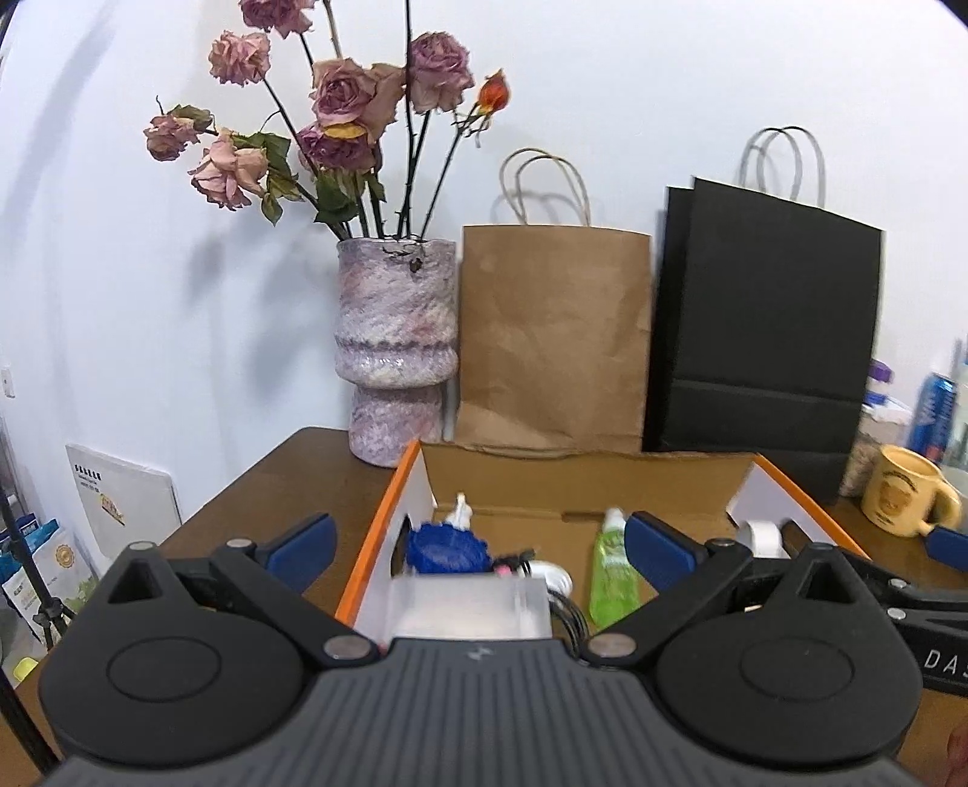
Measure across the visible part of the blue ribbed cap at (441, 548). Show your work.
Physical size ≈ 5.3 cm
Edge pixels: (406, 548), (487, 548)
Size in the image = 487 − 406 = 81 px
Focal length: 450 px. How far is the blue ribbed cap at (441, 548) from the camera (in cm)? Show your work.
Depth = focal length × physical size ÷ size in the image = 450 × 5.3 ÷ 81 = 29.4 cm
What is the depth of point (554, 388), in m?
0.477
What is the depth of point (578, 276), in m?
0.451
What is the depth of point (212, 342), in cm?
60.6
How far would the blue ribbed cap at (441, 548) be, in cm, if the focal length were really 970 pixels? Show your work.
Depth = focal length × physical size ÷ size in the image = 970 × 5.3 ÷ 81 = 63.5 cm
